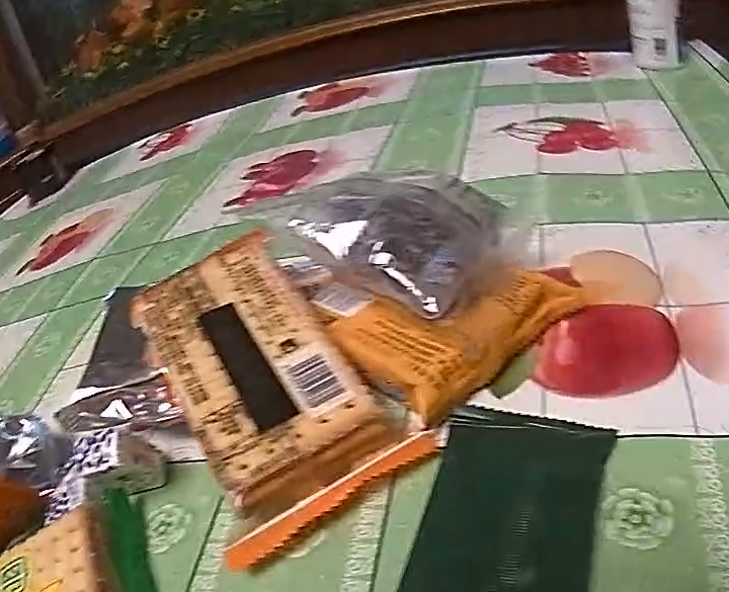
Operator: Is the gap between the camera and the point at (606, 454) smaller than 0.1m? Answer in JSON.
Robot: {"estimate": false}
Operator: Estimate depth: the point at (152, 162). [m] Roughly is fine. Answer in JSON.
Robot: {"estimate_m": 0.61}
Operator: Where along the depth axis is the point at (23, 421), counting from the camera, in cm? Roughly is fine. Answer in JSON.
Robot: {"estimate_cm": 25}
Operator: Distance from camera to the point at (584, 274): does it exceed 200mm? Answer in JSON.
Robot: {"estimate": true}
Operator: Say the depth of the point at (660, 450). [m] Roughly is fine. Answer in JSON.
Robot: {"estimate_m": 0.17}
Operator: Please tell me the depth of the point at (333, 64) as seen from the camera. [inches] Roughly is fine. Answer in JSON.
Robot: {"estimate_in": 49}
